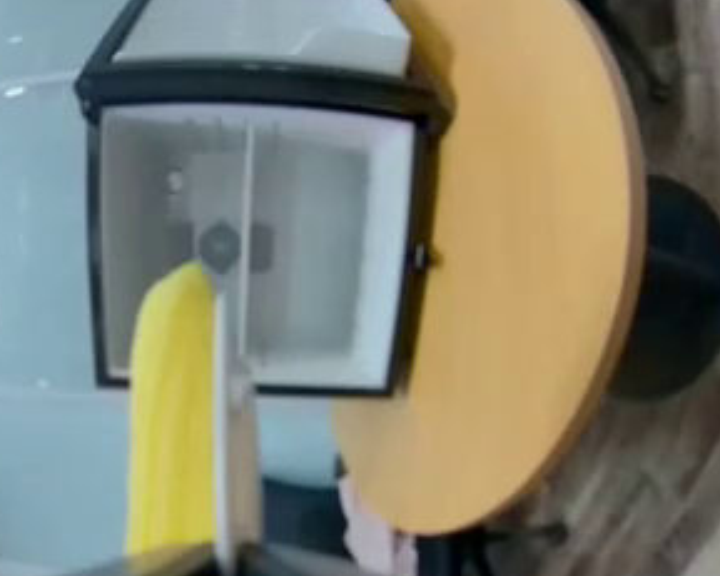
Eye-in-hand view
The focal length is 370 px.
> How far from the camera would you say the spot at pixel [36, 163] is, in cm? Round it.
~85 centimeters
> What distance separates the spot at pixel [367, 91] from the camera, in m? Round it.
~0.46 meters
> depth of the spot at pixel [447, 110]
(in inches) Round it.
~19 inches
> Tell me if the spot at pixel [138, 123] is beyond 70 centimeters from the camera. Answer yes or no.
no
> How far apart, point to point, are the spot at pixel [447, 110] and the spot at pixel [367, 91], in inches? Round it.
~4 inches
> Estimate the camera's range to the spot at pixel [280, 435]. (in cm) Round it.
~121 centimeters
